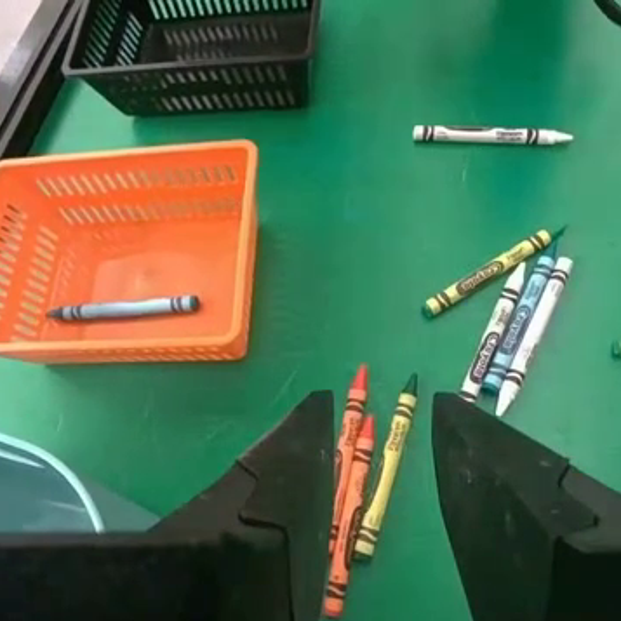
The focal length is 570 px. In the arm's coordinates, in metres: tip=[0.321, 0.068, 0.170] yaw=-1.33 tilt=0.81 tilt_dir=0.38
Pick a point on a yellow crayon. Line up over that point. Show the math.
Yellow crayon: at (387, 474)
Going straight down, the gripper lands at: (410, 518)
Offset right in the image ≈ -0.010 m
Offset up in the image ≈ 0.020 m
Image right, in the arm's axes = (cos(yaw), sin(yaw)) = (cos(-1.33), sin(-1.33)) = (0.238, -0.971)
Image up, in the arm's axes = (-sin(yaw), cos(yaw)) = (0.971, 0.238)
Move = offset right · image right + offset up · image up = -0.010 · (0.238, -0.971) + 0.020 · (0.971, 0.238) = (0.017, 0.014) m
New position = tip + move = (0.321, 0.068) + (0.017, 0.014) = (0.338, 0.082) m
Length of the move = √(0.017² + 0.014²) = 0.022 m
Already lined up (within 0.02 m)? 0.022 ≥ 0.02, so no
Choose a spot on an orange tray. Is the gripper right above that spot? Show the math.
Orange tray: at (35, 228)
Going straight down, the gripper lands at: (410, 518)
Offset right in the image ≈ -0.209 m
Offset up in the image ≈ 0.161 m
Image right, in the arm's axes = (cos(yaw), sin(yaw)) = (cos(-1.33), sin(-1.33)) = (0.238, -0.971)
Image up, in the arm's axes = (-sin(yaw), cos(yaw)) = (0.971, 0.238)
Move = offset right · image right + offset up · image up = -0.209 · (0.238, -0.971) + 0.161 · (0.971, 0.238) = (0.107, 0.241) m
New position = tip + move = (0.321, 0.068) + (0.107, 0.241) = (0.428, 0.309) m
Length of the move = √(0.107² + 0.241²) = 0.264 m
Lined up (within 0.02 m)? 0.264 ≥ 0.02, so no
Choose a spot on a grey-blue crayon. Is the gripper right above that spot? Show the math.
Grey-blue crayon: at (124, 308)
Going straight down, the gripper lands at: (410, 518)
Offset right in the image ≈ -0.153 m
Offset up in the image ≈ 0.114 m
Image right, in the arm's axes = (cos(yaw), sin(yaw)) = (cos(-1.33), sin(-1.33)) = (0.238, -0.971)
Image up, in the arm's axes = (-sin(yaw), cos(yaw)) = (0.971, 0.238)
Move = offset right · image right + offset up · image up = -0.153 · (0.238, -0.971) + 0.114 · (0.971, 0.238) = (0.074, 0.176) m
New position = tip + move = (0.321, 0.068) + (0.074, 0.176) = (0.395, 0.244) m
Length of the move = √(0.074² + 0.176²) = 0.191 m
Lined up (within 0.02 m)? 0.191 ≥ 0.02, so no
